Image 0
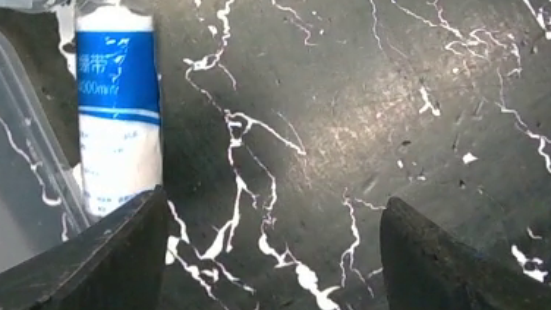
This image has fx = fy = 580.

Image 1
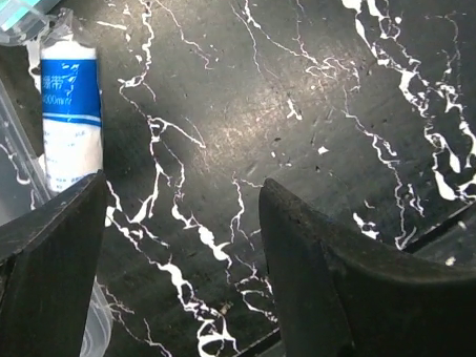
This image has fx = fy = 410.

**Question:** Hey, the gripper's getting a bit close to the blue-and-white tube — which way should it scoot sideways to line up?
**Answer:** left

